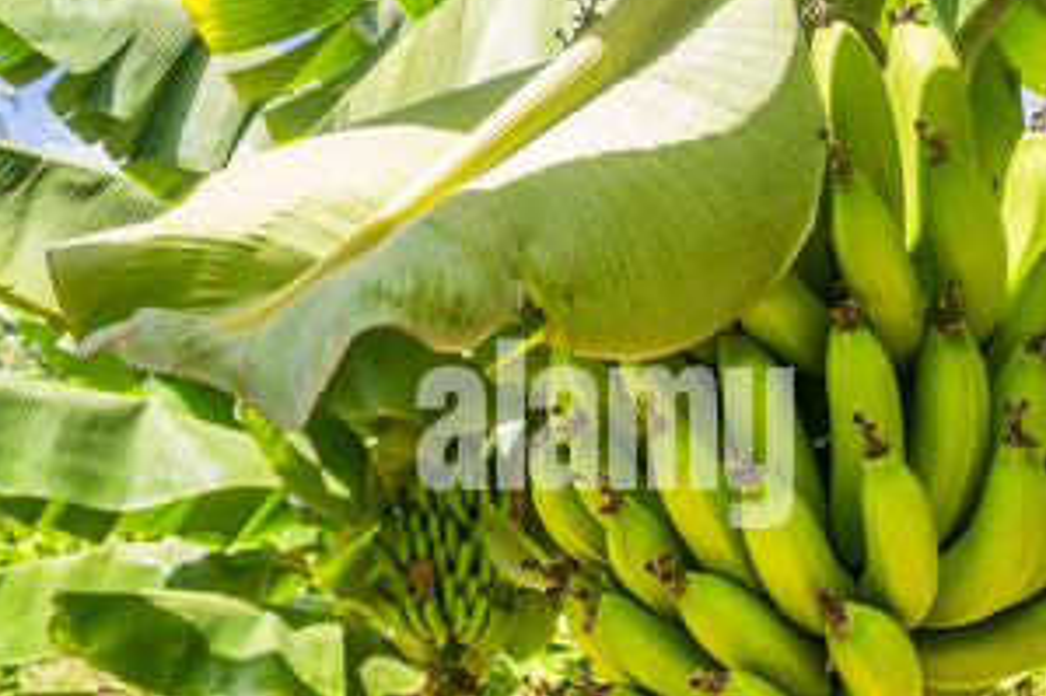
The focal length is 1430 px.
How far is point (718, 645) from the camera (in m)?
0.943
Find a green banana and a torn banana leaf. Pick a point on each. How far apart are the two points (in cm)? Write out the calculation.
Green banana: at (848, 414), depth ≈ 89.8 cm
Torn banana leaf: at (484, 229), depth ≈ 73.9 cm
Offset in the image plane ≈ 23.3 cm
Depth offset = 89.8 − 73.9 = 15.9 cm
Total distance = √(offset in the image plane² + depth offset²) = √(23.3² + 15.9²) = 28.2 cm
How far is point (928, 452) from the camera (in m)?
0.938
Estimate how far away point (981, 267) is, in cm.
93.4
